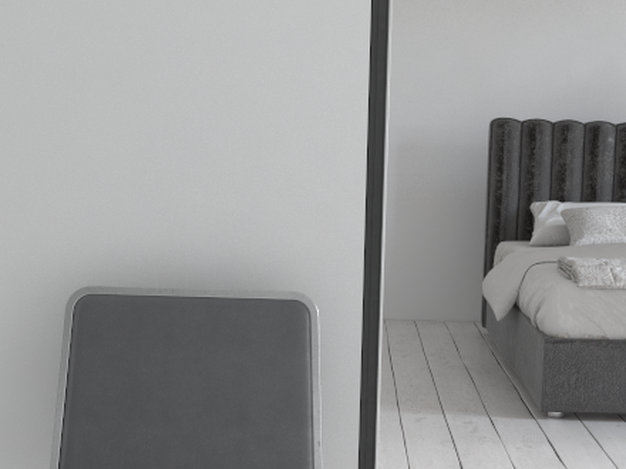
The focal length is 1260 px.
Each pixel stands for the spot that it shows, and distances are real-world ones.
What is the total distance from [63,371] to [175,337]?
194 mm

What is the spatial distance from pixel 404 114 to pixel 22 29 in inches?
199

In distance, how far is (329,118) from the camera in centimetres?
222

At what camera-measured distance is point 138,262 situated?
2245mm

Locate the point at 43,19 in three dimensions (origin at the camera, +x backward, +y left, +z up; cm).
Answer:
(-222, 45, 36)

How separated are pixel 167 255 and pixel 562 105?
523cm

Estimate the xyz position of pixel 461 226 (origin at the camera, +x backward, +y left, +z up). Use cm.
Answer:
(-721, -85, 4)

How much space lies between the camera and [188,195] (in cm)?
223

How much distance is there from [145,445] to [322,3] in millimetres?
806

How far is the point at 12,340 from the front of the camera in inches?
89.1

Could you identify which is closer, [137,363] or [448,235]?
[137,363]

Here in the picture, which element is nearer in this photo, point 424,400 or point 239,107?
point 239,107

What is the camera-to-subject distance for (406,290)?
7250mm

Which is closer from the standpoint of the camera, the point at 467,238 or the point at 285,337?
the point at 285,337

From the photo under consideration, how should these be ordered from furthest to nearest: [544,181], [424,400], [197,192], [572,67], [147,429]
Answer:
[572,67], [544,181], [424,400], [197,192], [147,429]

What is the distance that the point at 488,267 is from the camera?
673 centimetres

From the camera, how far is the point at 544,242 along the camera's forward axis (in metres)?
6.25

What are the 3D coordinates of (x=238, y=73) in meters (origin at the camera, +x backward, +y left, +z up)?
(-2.21, 0.13, 0.28)

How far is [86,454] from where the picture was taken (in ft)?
6.86

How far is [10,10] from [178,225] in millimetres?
454

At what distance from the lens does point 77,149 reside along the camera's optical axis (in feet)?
7.32

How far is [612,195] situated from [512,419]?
2.32 metres

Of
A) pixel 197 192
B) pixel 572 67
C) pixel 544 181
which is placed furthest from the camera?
pixel 572 67
